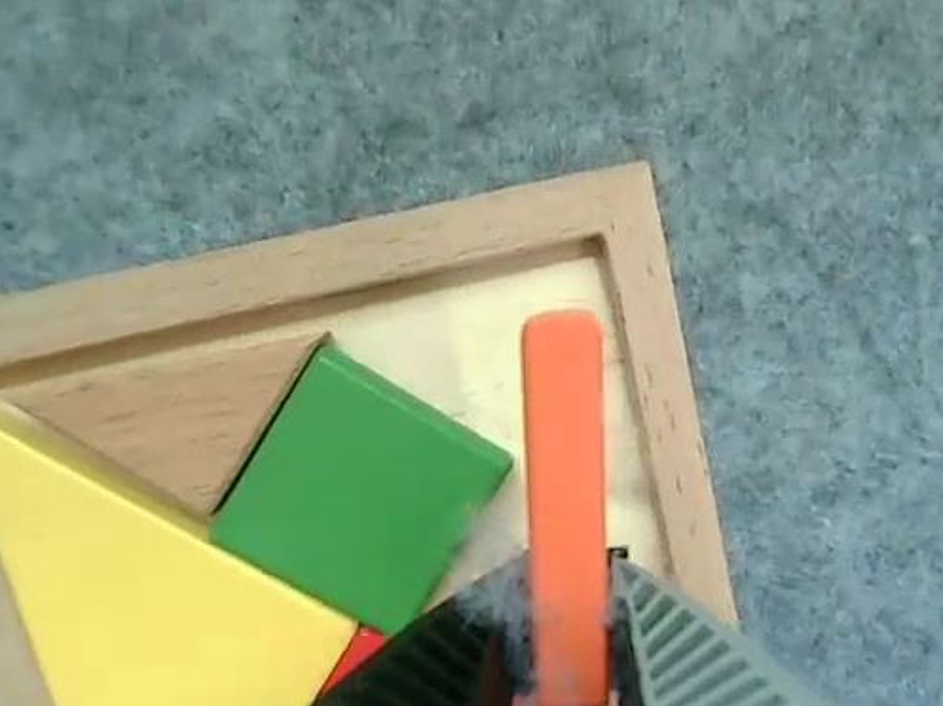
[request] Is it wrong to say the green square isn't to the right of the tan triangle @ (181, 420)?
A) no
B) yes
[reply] B
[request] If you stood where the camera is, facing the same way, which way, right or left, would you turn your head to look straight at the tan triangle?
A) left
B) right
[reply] A
